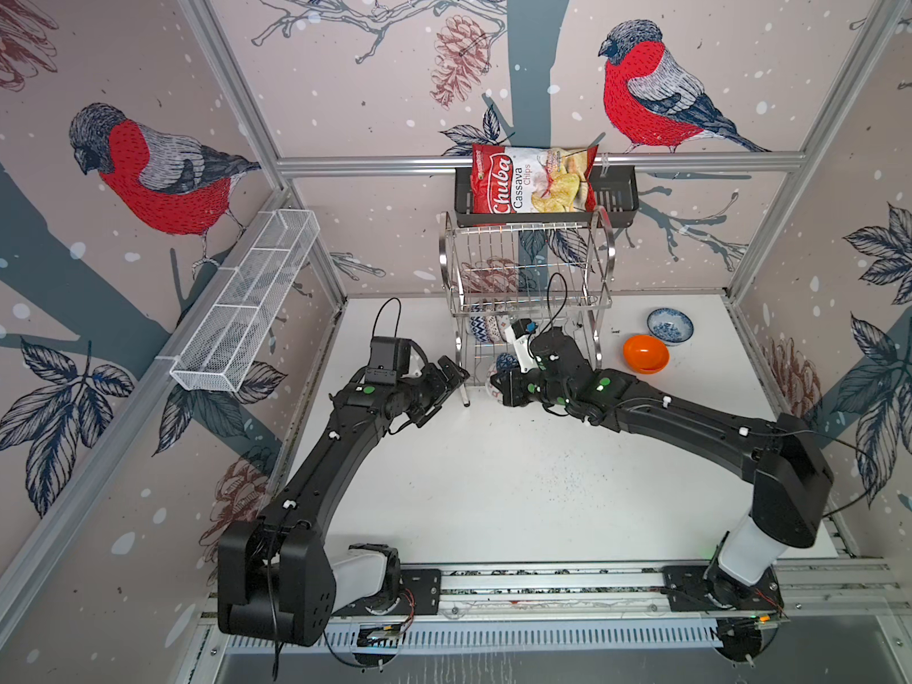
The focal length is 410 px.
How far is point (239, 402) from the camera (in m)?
0.85
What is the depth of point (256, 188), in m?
0.93
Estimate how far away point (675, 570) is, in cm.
76.2
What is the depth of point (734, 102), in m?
0.90
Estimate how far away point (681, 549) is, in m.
0.80
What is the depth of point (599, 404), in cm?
58.4
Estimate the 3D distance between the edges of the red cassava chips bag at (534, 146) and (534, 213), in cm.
13.7
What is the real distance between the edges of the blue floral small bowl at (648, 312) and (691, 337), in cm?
13.0
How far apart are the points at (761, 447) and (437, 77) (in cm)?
88.1
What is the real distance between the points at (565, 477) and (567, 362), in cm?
38.9
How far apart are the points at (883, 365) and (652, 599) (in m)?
0.60
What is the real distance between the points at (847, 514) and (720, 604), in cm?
38.4
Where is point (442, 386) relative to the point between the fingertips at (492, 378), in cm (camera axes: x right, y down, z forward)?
-8.7, 0.6, -6.1
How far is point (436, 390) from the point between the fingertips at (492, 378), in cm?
11.4
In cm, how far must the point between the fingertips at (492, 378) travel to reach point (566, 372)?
22.1
